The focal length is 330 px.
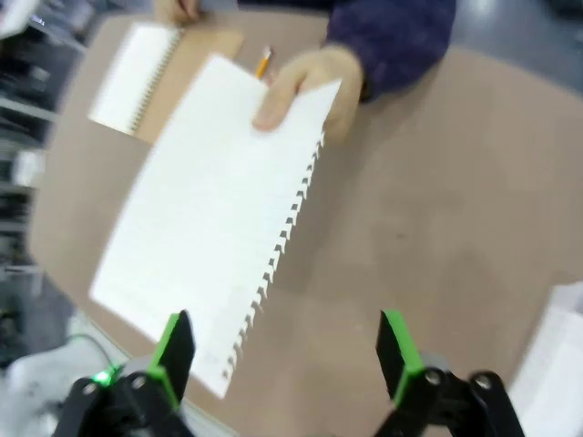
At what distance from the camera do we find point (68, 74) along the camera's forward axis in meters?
1.982

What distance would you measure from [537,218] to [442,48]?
8.75 inches

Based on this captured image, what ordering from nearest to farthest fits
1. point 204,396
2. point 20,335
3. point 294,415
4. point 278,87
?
point 278,87, point 294,415, point 204,396, point 20,335

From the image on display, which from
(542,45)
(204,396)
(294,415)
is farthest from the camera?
(542,45)

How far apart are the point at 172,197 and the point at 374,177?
0.736 feet

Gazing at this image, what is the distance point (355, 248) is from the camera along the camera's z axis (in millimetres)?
363

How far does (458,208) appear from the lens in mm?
326

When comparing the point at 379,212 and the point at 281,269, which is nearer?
the point at 379,212

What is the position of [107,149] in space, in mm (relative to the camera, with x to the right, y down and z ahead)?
(-326, -138, 516)

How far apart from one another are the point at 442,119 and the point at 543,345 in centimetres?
28.3

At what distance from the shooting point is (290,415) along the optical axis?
38.1 centimetres

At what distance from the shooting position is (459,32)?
1122 millimetres

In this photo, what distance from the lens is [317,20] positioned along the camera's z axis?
393mm

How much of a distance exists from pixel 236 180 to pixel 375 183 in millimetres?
188

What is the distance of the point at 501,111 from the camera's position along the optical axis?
0.310 meters

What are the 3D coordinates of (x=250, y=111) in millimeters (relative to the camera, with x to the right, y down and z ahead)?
(-31, -90, 247)

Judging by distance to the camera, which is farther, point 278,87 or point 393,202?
point 393,202

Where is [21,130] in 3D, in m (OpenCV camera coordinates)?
(-2.288, -0.821, 2.045)

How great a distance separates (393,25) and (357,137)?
13.6cm

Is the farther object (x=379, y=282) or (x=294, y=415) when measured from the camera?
(x=294, y=415)

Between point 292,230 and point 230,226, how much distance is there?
0.595ft

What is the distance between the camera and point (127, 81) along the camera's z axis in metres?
0.507

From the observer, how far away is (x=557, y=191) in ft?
0.930
